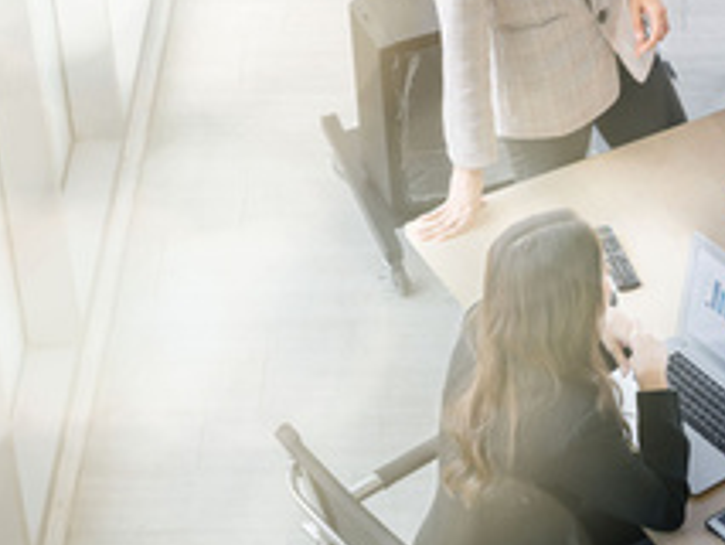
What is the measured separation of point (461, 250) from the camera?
442cm

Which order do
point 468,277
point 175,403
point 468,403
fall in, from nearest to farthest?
point 468,403
point 468,277
point 175,403

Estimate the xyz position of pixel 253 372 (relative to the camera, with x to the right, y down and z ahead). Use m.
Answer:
(-0.26, 0.24, 5.25)

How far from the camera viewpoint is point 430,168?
5.27 m

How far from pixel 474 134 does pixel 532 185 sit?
17cm

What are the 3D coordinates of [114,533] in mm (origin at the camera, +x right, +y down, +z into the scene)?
(-542, 567, 4865)

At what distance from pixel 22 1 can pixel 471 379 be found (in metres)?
1.41

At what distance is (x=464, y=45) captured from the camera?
444 centimetres

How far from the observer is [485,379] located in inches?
143

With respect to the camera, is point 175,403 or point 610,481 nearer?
point 610,481

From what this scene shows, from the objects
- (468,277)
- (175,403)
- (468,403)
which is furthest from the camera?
(175,403)

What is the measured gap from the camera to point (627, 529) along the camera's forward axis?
390 centimetres

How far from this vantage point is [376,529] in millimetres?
3590

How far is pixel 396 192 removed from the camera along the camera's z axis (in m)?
5.25

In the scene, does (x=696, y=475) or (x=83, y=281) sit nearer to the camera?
(x=696, y=475)

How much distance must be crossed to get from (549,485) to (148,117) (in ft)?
8.70

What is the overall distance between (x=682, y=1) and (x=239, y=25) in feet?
4.10

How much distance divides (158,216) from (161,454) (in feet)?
2.88

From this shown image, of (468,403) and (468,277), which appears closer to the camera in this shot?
(468,403)

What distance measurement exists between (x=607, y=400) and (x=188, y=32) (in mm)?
3021

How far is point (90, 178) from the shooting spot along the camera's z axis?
560 centimetres

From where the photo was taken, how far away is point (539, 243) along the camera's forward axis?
3538 millimetres

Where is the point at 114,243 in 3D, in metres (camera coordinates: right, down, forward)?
(-0.62, -0.07, 5.53)
